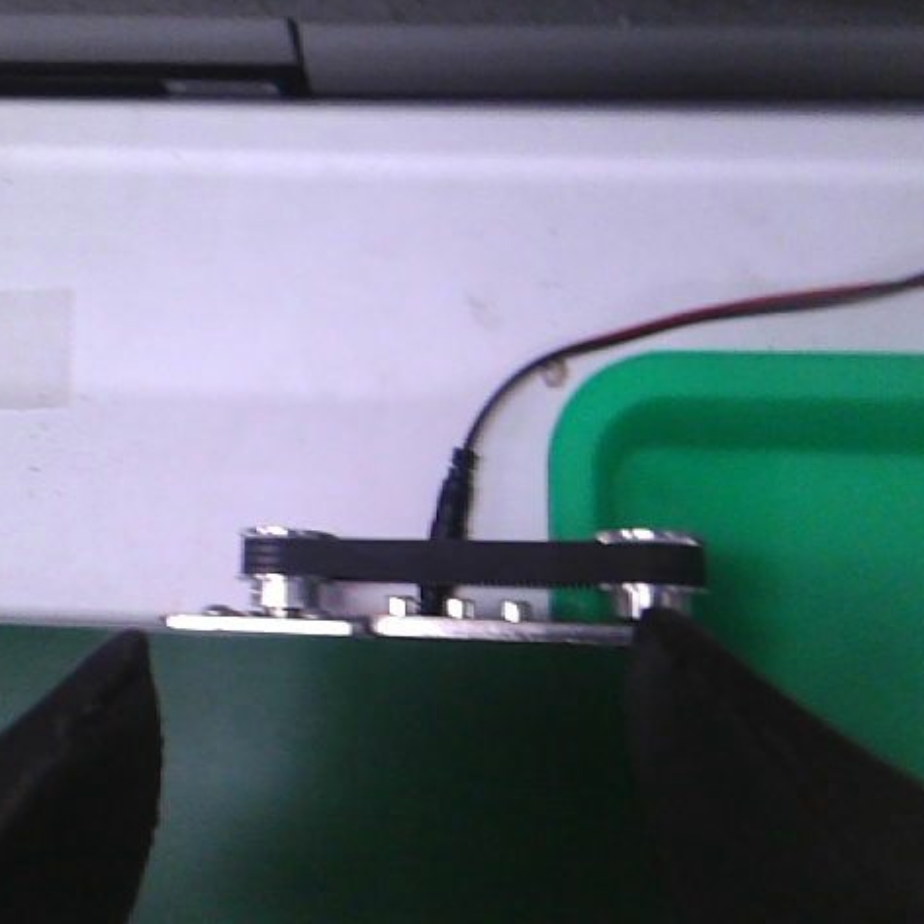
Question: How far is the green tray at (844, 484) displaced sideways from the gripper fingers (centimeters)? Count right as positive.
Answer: +13.5

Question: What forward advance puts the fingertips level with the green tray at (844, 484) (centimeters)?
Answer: 17.3

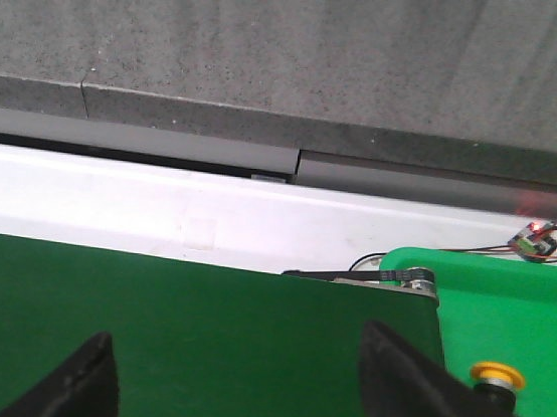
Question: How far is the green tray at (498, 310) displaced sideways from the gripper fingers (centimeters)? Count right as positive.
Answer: +23.4

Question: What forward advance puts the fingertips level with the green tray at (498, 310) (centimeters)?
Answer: 29.8

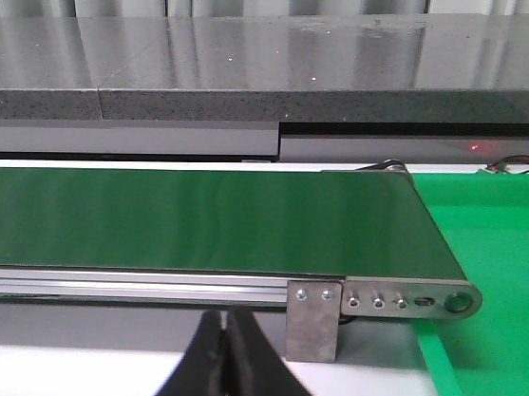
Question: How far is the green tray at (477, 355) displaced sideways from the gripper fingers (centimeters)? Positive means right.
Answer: +16.9

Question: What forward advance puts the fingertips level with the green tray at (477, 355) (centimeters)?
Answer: 17.0

